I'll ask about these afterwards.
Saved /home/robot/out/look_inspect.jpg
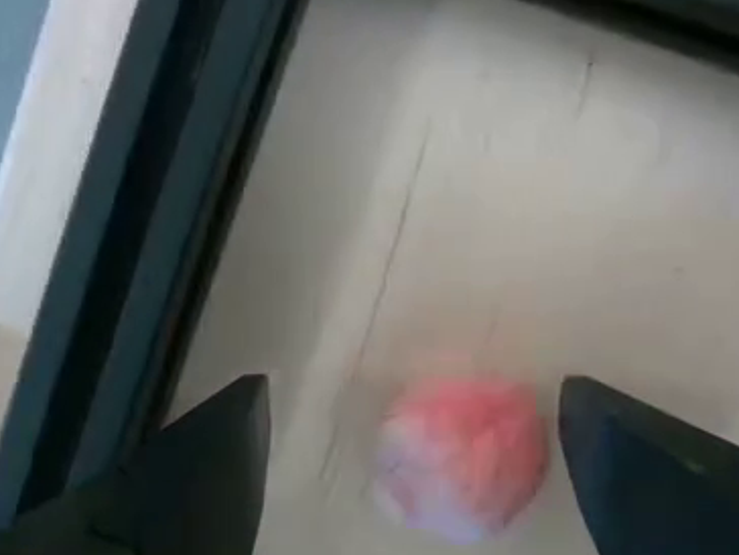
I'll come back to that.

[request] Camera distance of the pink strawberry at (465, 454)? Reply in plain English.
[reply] Along the camera's viewing axis, the pink strawberry at (465, 454) is 11.4 cm out.
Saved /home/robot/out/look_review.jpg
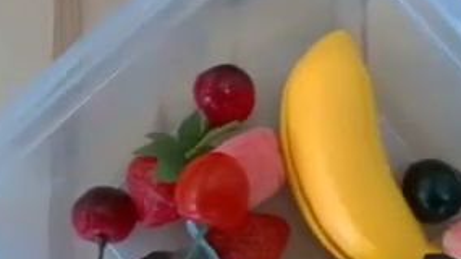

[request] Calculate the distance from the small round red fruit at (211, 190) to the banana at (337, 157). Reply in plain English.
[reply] From the small round red fruit at (211, 190) to the banana at (337, 157) it is 4.5 cm.
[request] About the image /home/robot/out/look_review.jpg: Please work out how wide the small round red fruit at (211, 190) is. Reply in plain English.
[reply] A grasp on the small round red fruit at (211, 190) requires a jaw opening of about 2.6 cm.
